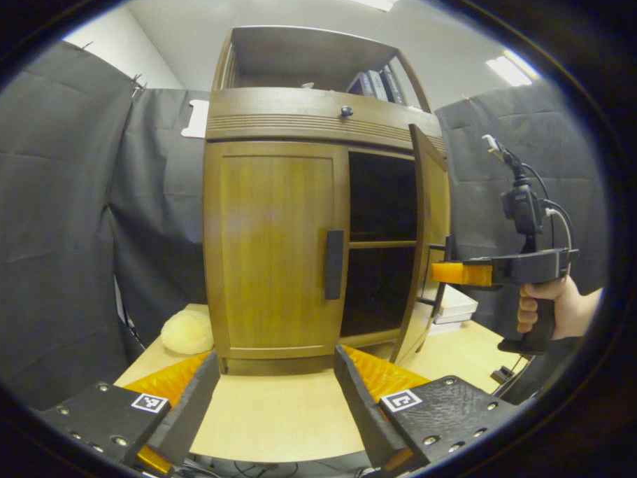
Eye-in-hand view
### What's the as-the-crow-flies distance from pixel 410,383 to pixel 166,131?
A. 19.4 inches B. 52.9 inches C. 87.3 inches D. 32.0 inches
B.

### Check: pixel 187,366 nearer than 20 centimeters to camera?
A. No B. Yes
B.

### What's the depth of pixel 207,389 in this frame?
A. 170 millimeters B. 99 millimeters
B.

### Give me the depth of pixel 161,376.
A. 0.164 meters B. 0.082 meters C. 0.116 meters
B.

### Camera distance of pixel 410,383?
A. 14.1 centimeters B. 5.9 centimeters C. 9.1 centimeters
C.

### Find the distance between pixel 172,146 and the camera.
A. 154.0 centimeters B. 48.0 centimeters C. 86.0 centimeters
C.

